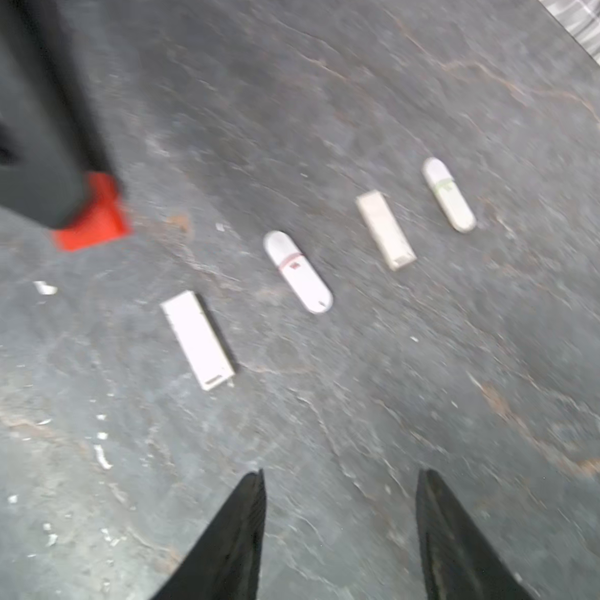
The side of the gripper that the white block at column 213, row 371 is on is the left.
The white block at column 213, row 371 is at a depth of 20 cm.
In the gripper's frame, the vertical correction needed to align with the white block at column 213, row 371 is 4 cm down.
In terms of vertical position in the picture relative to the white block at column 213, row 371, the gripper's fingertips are further down.
